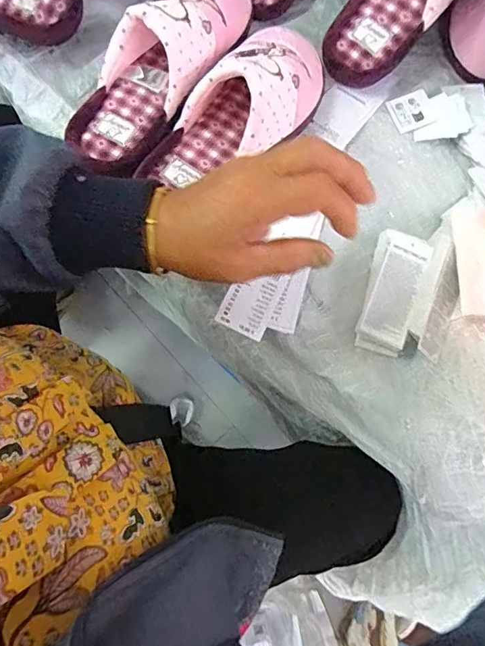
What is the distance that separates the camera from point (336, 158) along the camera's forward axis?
0.946 feet

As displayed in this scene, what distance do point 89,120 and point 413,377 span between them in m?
0.374

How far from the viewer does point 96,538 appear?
25.8 centimetres

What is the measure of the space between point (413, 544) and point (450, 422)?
0.740 feet

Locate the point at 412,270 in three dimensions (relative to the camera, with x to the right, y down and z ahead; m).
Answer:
(0.147, -0.047, 0.421)

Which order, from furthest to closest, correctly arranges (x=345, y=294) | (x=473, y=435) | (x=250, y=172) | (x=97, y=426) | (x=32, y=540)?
(x=345, y=294) > (x=473, y=435) > (x=97, y=426) > (x=250, y=172) > (x=32, y=540)

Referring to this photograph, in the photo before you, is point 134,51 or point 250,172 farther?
point 134,51

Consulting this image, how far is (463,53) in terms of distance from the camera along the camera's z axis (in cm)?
47.9

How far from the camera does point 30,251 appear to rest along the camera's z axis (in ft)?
0.984

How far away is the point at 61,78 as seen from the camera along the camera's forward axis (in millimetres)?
448

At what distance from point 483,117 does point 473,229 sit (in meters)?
0.137

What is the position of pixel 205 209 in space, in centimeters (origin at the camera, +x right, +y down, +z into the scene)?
(-2.3, -7.0, 28.6)

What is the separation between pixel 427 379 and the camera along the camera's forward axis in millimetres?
423

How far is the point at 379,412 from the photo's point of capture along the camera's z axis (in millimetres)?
424

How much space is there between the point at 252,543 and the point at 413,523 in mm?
237

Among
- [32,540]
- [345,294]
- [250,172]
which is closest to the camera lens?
[32,540]

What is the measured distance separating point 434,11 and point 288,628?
35.74 inches

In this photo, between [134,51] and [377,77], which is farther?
[377,77]

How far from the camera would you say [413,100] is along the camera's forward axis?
1.580ft

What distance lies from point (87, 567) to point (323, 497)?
1.269 ft

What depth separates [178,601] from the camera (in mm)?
251

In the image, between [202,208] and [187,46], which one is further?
[187,46]

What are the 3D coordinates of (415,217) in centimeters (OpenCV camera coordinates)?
(16.7, -10.3, 46.3)
